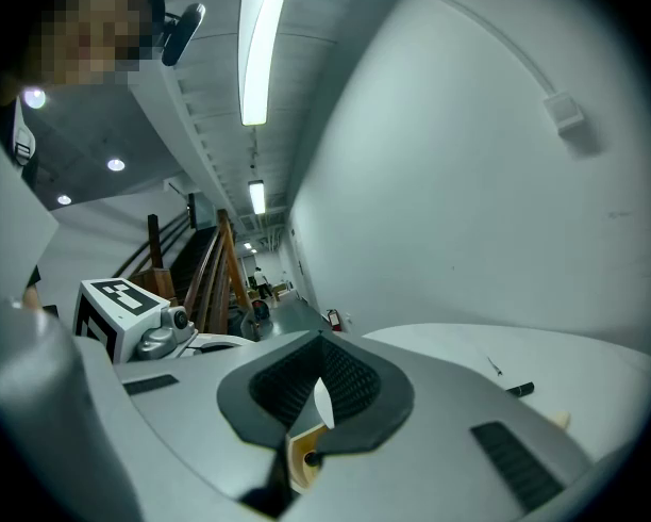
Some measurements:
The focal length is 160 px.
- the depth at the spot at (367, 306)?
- Roughly 128.9 centimetres
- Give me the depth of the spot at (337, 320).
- Roughly 193.8 centimetres
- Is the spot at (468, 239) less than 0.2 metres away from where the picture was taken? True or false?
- False
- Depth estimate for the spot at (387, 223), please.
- Roughly 84.0 centimetres
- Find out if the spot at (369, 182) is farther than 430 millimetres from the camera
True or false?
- True
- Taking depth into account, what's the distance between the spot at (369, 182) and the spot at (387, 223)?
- Roughly 26.9 centimetres
